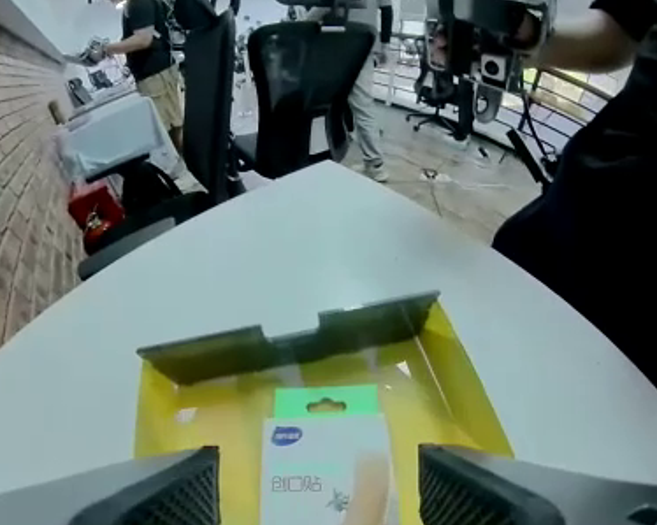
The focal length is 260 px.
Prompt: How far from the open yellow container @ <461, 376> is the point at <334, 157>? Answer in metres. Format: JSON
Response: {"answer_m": 1.24}

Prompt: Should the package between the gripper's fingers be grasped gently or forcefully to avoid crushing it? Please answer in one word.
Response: Gently

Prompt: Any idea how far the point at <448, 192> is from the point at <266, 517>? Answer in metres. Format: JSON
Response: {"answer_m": 2.15}

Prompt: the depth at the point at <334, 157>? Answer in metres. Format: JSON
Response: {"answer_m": 1.25}

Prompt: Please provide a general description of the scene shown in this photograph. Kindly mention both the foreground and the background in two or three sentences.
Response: In the foreground, a gripper's two dark, textured fingers are positioned over an open yellow bin on a white tabletop, and the bin holds a white and green package with Chinese lettering. Behind the table are black office chairs, several partly visible people and some equipment, with a brick wall on the left.

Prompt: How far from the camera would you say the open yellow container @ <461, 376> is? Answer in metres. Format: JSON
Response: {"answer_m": 0.15}

